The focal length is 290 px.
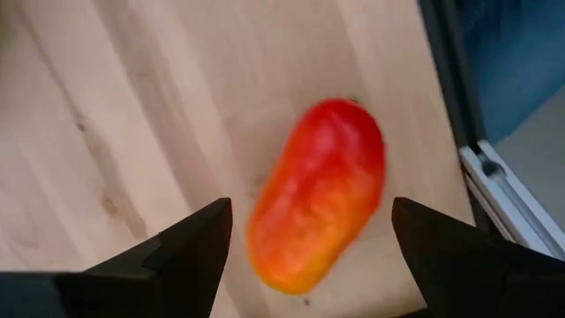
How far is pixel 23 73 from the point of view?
18.2 cm

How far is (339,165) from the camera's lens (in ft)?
0.461

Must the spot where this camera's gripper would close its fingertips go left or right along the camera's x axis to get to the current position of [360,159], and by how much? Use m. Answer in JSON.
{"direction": "right", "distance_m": 0.028}

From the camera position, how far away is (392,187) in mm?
196

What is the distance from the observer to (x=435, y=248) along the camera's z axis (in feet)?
0.259

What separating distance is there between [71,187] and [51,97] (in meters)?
0.061

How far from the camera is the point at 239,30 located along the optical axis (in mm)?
177

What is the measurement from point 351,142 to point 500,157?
118 mm

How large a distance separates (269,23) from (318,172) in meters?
0.101

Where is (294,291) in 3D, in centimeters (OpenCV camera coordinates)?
(0.5, 7.3, 16.0)

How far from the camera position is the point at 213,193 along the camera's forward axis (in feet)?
0.649

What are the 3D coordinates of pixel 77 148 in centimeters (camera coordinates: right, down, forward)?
(-14.0, -0.9, 19.2)

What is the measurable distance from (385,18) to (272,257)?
0.515 ft

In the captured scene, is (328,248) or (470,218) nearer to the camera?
(328,248)

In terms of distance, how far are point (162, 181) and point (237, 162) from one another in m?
0.054

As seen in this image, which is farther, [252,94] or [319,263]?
[252,94]

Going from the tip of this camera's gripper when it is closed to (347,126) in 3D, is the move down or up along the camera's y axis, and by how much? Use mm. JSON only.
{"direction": "up", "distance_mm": 37}

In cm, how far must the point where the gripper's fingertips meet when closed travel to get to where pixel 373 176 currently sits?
5.2

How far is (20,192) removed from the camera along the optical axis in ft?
0.648

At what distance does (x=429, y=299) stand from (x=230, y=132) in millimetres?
145

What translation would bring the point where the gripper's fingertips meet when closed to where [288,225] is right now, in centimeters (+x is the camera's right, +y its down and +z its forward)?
(-0.8, 1.3, 3.6)

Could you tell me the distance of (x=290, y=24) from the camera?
176mm

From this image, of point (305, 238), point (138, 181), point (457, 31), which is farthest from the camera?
point (138, 181)

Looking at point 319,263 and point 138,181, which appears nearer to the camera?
point 319,263

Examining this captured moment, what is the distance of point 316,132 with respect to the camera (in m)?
0.143

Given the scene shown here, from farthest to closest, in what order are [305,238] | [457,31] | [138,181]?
[138,181] > [457,31] > [305,238]

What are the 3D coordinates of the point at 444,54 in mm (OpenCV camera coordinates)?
(100, -67, 178)
